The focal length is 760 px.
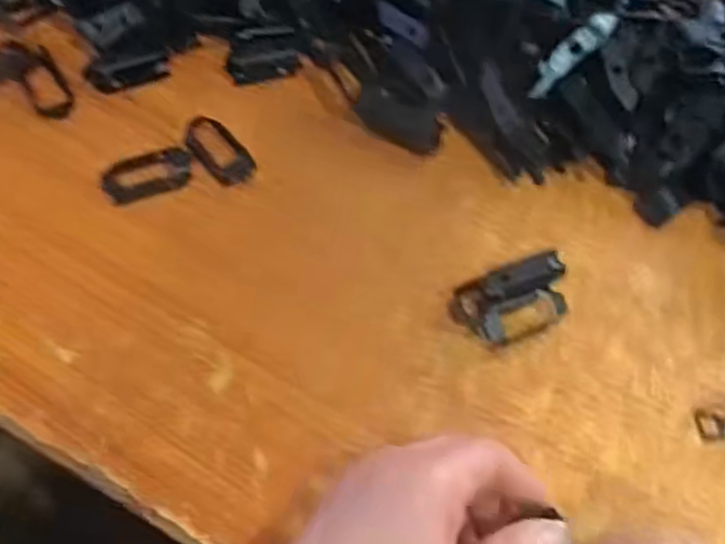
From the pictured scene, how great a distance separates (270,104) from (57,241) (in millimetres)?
148

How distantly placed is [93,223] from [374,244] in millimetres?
154

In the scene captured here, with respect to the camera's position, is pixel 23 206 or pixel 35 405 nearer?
pixel 35 405

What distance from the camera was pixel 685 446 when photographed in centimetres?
38.7

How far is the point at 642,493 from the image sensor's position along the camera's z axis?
374 mm

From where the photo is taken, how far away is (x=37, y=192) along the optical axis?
42.2 centimetres

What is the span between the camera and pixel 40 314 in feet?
1.285

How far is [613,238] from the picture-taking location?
44.1cm

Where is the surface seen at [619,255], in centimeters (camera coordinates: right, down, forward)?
(14.7, -1.0, 43.6)

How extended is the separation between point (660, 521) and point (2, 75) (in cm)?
43.5

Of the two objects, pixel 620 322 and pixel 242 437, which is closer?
pixel 242 437

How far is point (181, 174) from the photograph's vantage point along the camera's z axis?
43.3 cm

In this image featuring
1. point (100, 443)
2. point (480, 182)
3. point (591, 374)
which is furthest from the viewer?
point (480, 182)

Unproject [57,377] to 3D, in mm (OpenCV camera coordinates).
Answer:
(-150, 52, 376)

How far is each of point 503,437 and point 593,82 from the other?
0.699 feet

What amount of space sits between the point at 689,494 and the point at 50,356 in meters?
0.323

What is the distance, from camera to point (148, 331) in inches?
15.34

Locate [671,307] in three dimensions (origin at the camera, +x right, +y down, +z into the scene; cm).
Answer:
(17.2, 1.9, 42.5)

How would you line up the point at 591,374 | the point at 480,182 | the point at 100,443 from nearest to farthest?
1. the point at 100,443
2. the point at 591,374
3. the point at 480,182

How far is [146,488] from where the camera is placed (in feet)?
1.169

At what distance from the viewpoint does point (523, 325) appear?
404mm

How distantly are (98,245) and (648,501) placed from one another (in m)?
0.309

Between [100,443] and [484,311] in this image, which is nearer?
[100,443]
